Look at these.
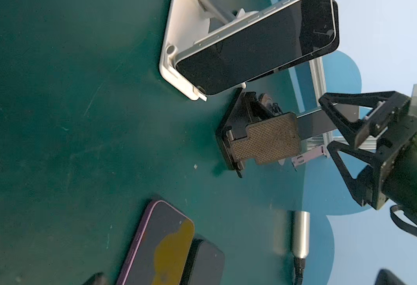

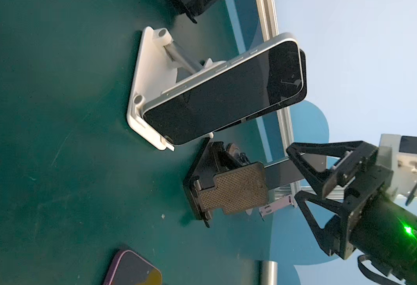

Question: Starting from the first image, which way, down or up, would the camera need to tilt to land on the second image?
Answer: up

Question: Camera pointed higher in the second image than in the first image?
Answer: yes

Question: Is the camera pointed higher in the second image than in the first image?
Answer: yes

